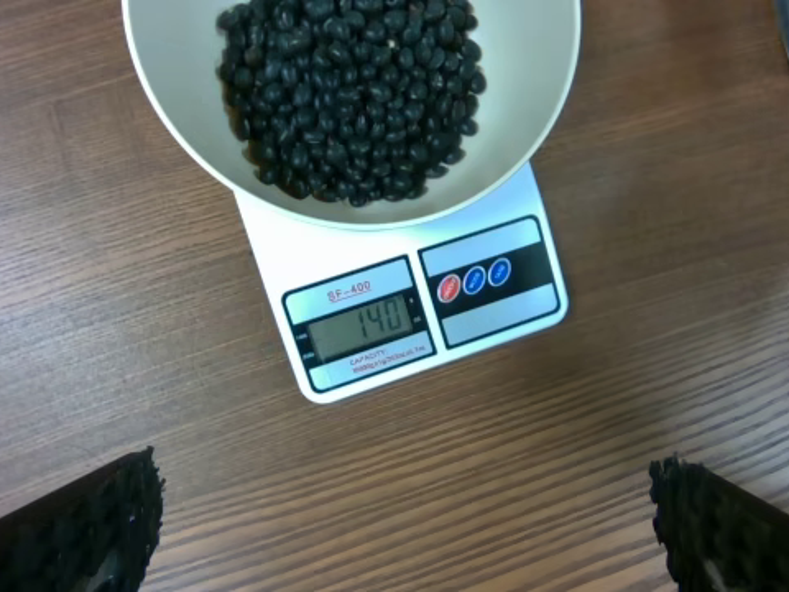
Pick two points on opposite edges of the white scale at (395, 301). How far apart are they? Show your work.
Real size ≈ 15.2 cm
Edges: (272, 303), (545, 214)
Size in pixels = √((545 − 272)² + (303 − 214)²) = 287 px
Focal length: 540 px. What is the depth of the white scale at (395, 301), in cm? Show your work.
Distance = focal length × real size ÷ size in pixels = 540 × 15.2 ÷ 287 = 28.6 cm
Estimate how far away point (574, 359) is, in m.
0.314
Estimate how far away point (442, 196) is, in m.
0.238
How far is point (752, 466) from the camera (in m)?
0.329
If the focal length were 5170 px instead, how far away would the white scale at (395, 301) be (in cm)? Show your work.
Distance = focal length × real size ÷ size in pixels = 5170 × 15.2 ÷ 287 = 273.8 cm
